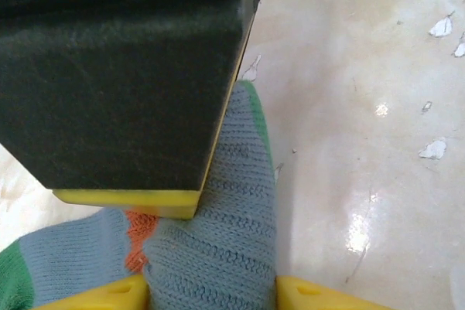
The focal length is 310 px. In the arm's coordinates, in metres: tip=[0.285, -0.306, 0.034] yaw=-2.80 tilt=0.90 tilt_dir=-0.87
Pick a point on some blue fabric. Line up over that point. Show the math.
Blue fabric: at (210, 273)
Spot straight below the gripper: (214, 289)
Offset right in the picture ≈ 0.005 m
Offset up in the picture ≈ 0.005 m
Picture right, in the arm's axes = (cos(yaw), sin(yaw)) = (cos(-2.80), sin(-2.80)) = (-0.942, -0.335)
Picture up, in the arm's axes = (-sin(yaw), cos(yaw)) = (0.335, -0.942)
Move = offset right × picture right + offset up × picture up = 0.005 × (-0.942, -0.335) + 0.005 × (0.335, -0.942) = (-0.003, -0.006) m
New position = tip + move = (0.285, -0.306) + (-0.003, -0.006) = (0.282, -0.312) m
Length of the move = √((-0.003)² + (-0.006)²) = 0.007 m
Lined up already (within 0.02 m)? 0.007 < 0.02, so yes
